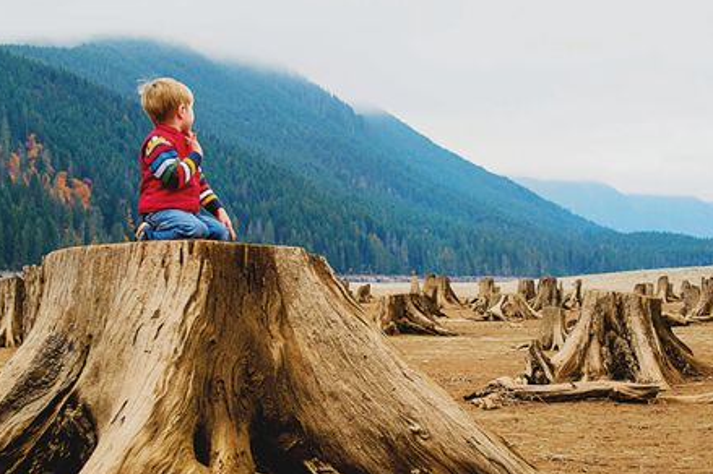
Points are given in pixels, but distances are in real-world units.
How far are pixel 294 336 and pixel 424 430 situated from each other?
2.51 feet

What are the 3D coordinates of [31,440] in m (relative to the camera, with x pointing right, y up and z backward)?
(-1.54, -0.97, -4.08)

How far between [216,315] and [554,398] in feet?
17.2

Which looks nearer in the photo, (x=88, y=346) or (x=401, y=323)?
(x=88, y=346)

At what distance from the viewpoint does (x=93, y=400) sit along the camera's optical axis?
4087 mm

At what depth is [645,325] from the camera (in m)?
9.51

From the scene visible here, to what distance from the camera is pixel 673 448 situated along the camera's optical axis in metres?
6.13

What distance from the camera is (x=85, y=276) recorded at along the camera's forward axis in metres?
4.32

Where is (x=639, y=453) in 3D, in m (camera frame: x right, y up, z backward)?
(1.89, -1.45, -5.95)

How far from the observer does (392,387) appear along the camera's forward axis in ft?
14.0

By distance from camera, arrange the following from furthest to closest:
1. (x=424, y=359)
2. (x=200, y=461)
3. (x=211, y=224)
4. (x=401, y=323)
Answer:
1. (x=401, y=323)
2. (x=424, y=359)
3. (x=211, y=224)
4. (x=200, y=461)

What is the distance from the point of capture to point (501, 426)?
717 centimetres

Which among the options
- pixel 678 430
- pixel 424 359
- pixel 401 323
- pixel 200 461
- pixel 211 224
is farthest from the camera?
pixel 401 323

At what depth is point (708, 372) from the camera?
9939 millimetres

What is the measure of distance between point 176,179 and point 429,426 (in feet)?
6.51

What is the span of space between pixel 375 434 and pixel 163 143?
1.98 m

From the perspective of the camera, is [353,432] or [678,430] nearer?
[353,432]

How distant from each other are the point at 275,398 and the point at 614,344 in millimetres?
6161

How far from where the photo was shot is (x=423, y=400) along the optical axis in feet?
13.9

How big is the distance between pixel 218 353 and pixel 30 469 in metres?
1.07

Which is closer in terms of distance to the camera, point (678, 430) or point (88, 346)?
point (88, 346)

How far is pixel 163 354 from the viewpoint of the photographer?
3.89 meters

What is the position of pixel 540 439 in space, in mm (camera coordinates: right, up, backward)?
(1357, -1499, -6546)
